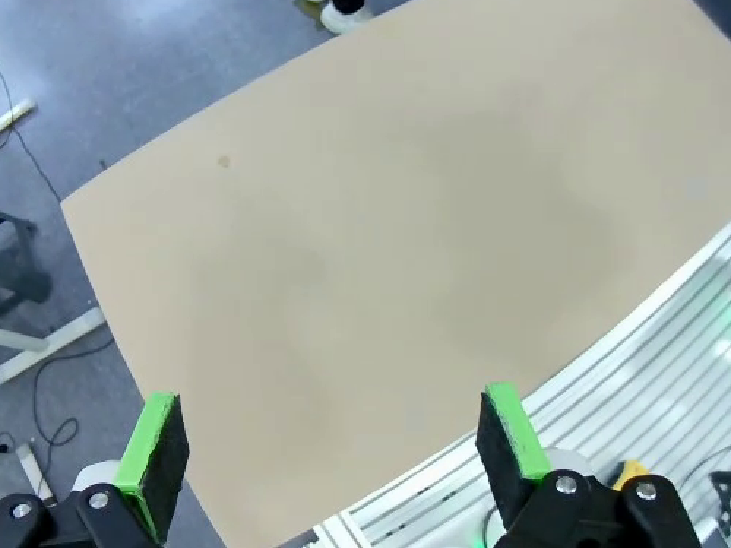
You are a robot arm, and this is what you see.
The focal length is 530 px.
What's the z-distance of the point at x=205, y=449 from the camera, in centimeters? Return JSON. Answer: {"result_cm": 64.2}
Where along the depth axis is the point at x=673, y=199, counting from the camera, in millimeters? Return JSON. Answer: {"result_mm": 715}
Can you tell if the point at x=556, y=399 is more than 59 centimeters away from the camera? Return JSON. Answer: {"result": true}
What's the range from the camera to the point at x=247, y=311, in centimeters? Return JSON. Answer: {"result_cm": 68.7}
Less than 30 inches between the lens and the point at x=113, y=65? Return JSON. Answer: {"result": false}
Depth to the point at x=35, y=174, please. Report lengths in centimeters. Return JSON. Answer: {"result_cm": 172.9}
